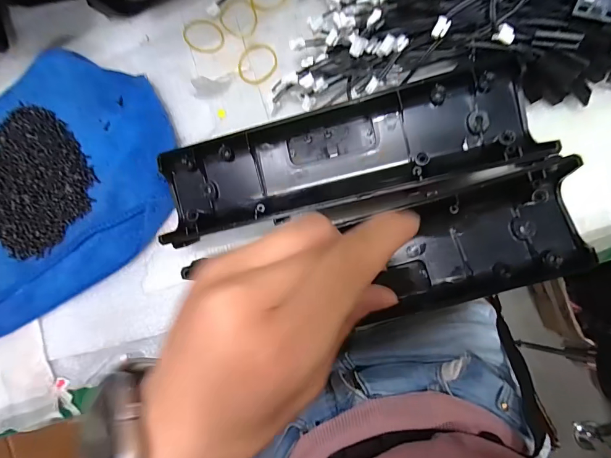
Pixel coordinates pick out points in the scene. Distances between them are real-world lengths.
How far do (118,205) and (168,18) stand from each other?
152 mm

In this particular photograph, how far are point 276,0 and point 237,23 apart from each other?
0.034 metres

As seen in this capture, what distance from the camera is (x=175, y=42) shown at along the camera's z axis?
0.913ft

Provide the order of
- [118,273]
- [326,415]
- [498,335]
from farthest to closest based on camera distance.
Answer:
[498,335]
[326,415]
[118,273]

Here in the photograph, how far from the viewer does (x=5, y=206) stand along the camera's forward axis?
0.277 m

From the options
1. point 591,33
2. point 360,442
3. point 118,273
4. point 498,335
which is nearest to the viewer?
point 591,33

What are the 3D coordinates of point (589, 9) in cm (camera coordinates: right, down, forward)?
(15.6, -12.1, 19.5)

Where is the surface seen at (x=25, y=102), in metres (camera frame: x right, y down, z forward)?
(-0.229, -0.104, 0.291)

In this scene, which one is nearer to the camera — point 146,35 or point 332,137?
point 332,137

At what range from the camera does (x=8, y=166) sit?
282 mm

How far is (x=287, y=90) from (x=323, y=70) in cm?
3.0

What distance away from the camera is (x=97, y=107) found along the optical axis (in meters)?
0.277

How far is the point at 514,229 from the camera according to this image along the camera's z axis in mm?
230

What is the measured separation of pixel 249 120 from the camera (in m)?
0.271

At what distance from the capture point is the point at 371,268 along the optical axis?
122 millimetres

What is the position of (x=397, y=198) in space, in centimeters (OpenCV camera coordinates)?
(5.8, -1.9, 22.5)

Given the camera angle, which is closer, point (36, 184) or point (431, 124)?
point (431, 124)

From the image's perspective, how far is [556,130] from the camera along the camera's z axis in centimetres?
23.8

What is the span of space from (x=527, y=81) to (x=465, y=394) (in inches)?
11.43

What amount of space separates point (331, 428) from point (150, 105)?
33.2 cm

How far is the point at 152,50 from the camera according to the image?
0.281 meters

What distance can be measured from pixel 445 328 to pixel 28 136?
0.446m
